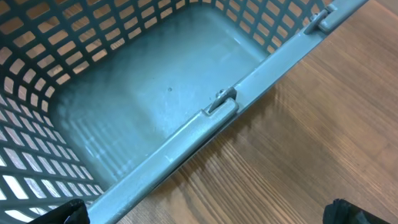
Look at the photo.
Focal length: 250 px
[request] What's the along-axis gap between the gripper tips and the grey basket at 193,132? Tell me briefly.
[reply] 2.9 inches ahead.
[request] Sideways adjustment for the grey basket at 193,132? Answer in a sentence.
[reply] It's 0.4 inches to the left.
